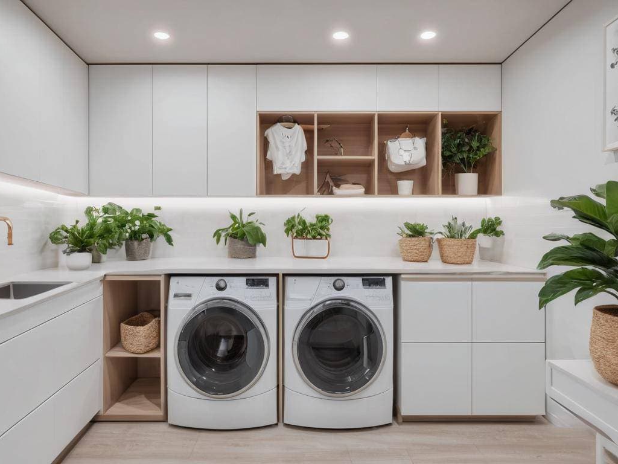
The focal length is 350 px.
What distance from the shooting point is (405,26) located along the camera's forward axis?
2160mm

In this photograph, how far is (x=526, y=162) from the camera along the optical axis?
2.43 m

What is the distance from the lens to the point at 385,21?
2097mm

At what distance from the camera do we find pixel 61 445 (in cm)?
163

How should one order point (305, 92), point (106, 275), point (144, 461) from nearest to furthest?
point (144, 461), point (106, 275), point (305, 92)

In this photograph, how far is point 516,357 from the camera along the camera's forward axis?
2.22 metres

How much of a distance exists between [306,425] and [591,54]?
249 cm

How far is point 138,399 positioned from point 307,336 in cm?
122

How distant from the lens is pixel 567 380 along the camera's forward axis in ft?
4.32

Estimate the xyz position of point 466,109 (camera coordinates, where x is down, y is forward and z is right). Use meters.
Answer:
(-0.88, 2.65, 1.13)

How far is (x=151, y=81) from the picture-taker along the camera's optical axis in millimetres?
2494

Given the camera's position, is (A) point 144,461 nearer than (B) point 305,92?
Yes

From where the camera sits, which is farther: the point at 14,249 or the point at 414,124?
the point at 414,124

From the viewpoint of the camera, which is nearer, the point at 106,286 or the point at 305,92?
the point at 106,286

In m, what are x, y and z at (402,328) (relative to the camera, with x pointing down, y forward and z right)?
(0.59, 2.19, 0.56)

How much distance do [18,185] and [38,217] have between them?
0.27 m

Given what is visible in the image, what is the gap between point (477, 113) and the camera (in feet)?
8.79

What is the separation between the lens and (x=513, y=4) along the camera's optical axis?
6.57ft

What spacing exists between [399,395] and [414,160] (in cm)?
160

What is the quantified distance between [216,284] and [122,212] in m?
0.99

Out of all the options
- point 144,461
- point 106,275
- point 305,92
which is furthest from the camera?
point 305,92

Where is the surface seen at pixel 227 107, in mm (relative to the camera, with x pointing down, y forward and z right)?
(-900, 2539, -601)

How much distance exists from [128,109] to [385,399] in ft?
8.55
